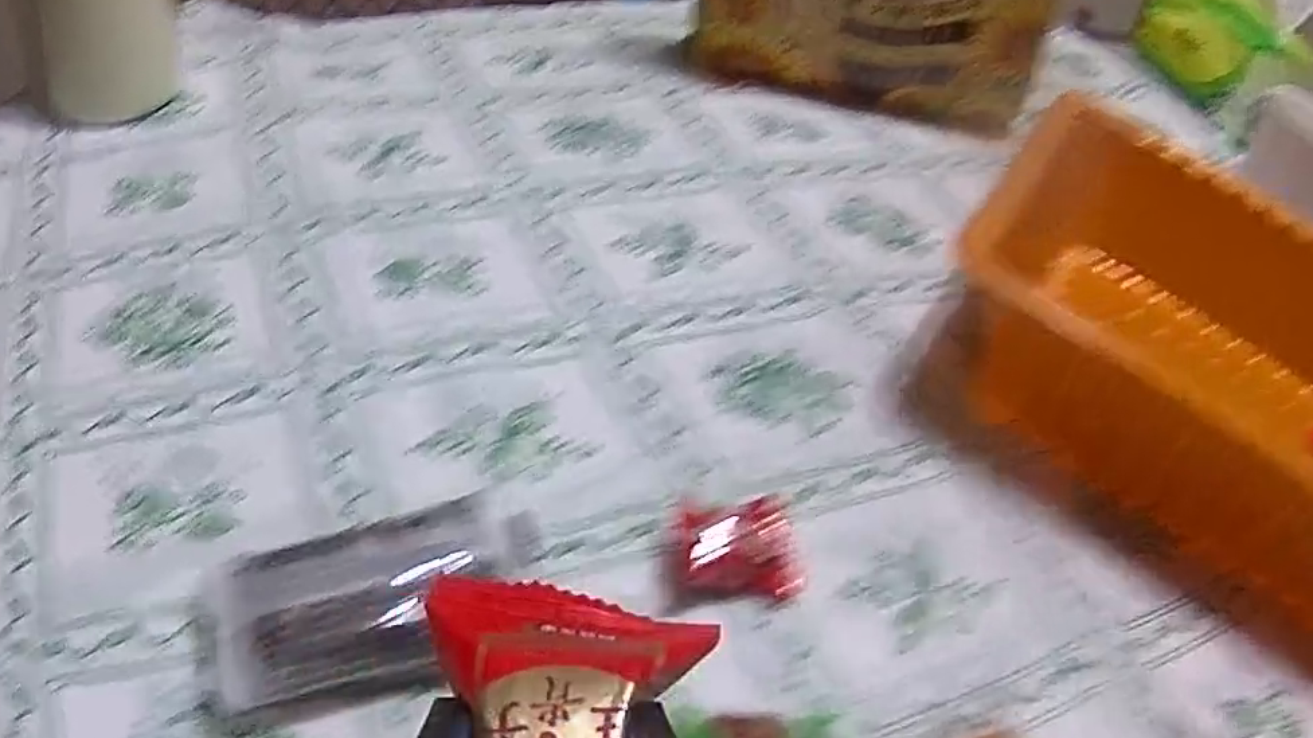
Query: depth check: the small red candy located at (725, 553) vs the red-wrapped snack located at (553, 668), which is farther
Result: small red candy
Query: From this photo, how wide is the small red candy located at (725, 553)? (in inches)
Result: 1.0
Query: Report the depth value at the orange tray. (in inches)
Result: 15.6
